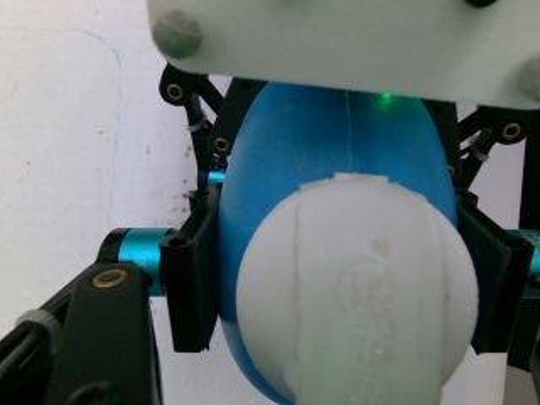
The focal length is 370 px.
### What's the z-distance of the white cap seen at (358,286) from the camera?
Around 5.3 cm

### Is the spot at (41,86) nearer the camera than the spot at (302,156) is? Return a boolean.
False

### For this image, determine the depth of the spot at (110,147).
Around 28.3 cm

